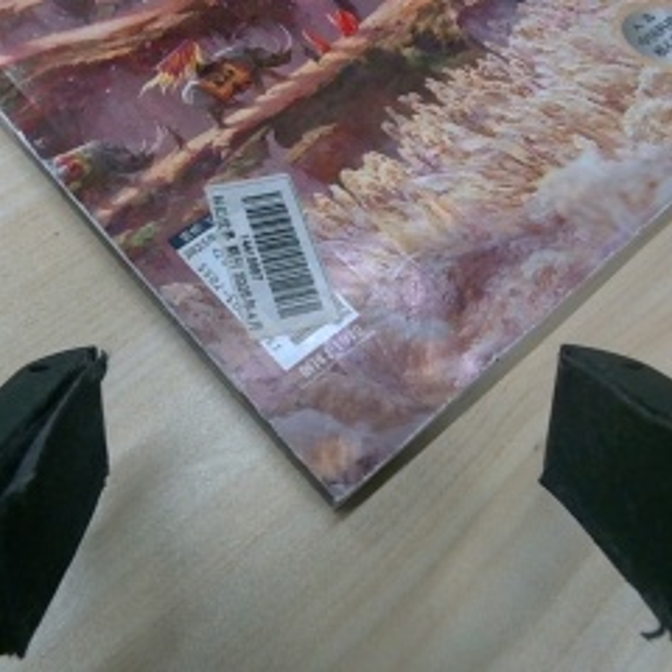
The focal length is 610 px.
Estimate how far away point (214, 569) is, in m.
0.107
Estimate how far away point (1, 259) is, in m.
0.134
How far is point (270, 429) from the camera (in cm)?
11.8
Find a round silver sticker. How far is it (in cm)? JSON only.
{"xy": [665, 35], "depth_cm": 17.1}
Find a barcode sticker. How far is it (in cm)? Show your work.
Location: (270, 256)
Endpoints: (227, 266), (308, 242)
Size in the image = √((308 - 227)² + (266 - 242)²) = 84 px
Actual size ≈ 1.8 cm
Depth = focal length × actual size / size in the image = 610 × 1.8 / 84 = 13.1 cm
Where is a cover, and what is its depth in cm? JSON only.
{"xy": [365, 172], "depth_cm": 14.1}
